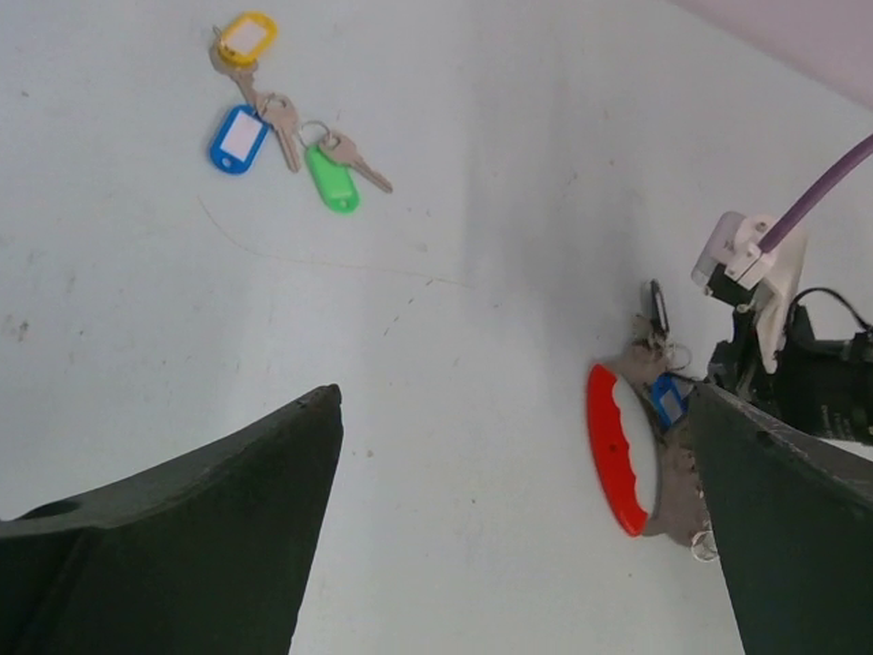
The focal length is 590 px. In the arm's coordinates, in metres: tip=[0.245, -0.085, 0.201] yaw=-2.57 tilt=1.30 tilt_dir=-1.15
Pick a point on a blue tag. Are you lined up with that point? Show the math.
Blue tag: pixel (242, 135)
Spot straight below the gripper: (343, 489)
Gap right in the image ≈ -0.082 m
Gap up in the image ≈ 0.198 m
Image right, in the arm's axes = (cos(yaw), sin(yaw)) = (cos(-2.57), sin(-2.57)) = (-0.841, -0.541)
Image up, in the arm's axes = (-sin(yaw), cos(yaw)) = (0.541, -0.841)
Move = gap right · image right + gap up · image up = -0.082 · (-0.841, -0.541) + 0.198 · (0.541, -0.841) = (0.176, -0.122) m
New position = tip + move = (0.245, -0.085) + (0.176, -0.122) = (0.421, -0.207) m
Length of the move = √(0.176² + (-0.122)²) = 0.214 m
Lined up (within 0.02 m)? 0.214 ≥ 0.02, so no
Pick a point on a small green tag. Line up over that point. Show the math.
Small green tag: pixel (330, 173)
Spot straight below the gripper: (343, 489)
Gap right in the image ≈ -0.029 m
Gap up in the image ≈ 0.189 m
Image right, in the arm's axes = (cos(yaw), sin(yaw)) = (cos(-2.57), sin(-2.57)) = (-0.841, -0.541)
Image up, in the arm's axes = (-sin(yaw), cos(yaw)) = (0.541, -0.841)
Move = gap right · image right + gap up · image up = -0.029 · (-0.841, -0.541) + 0.189 · (0.541, -0.841) = (0.127, -0.143) m
New position = tip + move = (0.245, -0.085) + (0.127, -0.143) = (0.372, -0.228) m
Length of the move = √(0.127² + (-0.143)²) = 0.191 m
Already lined up (within 0.02 m)? 0.191 ≥ 0.02, so no
